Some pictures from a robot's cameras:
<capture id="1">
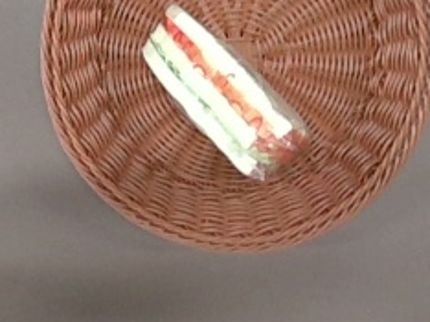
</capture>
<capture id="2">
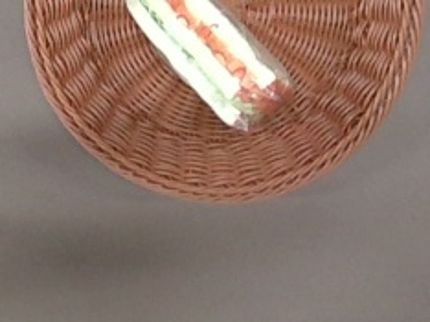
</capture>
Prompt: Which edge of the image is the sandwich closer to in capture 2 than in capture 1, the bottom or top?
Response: Top.

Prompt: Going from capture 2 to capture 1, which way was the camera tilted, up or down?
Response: Up.

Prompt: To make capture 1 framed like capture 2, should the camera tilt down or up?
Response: Down.

